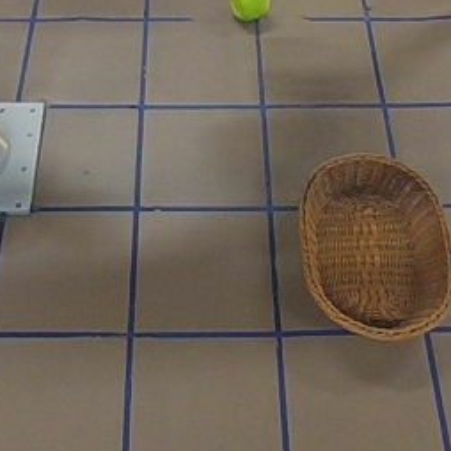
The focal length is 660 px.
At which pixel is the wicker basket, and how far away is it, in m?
(387, 274), 1.096 m
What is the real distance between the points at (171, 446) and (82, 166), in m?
0.54
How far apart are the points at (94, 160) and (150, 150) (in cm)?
10.6
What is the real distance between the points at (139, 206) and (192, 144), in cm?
17.1
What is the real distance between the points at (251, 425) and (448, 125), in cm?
70.2
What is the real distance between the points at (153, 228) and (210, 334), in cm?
22.4
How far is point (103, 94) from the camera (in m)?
1.32
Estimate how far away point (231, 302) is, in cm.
108.9
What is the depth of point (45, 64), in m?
1.35
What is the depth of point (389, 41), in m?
1.39
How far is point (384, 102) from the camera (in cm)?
130.3
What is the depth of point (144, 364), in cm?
103.8
